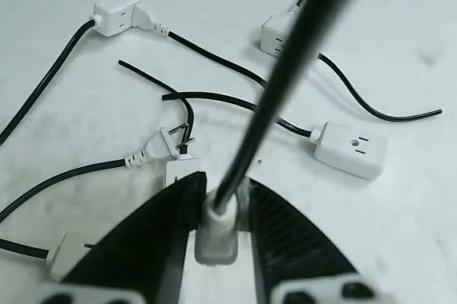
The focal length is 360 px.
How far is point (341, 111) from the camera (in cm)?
30.7
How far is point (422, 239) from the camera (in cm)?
24.6
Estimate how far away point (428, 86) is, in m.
0.327
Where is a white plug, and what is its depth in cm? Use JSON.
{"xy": [355, 151], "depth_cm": 26.0}
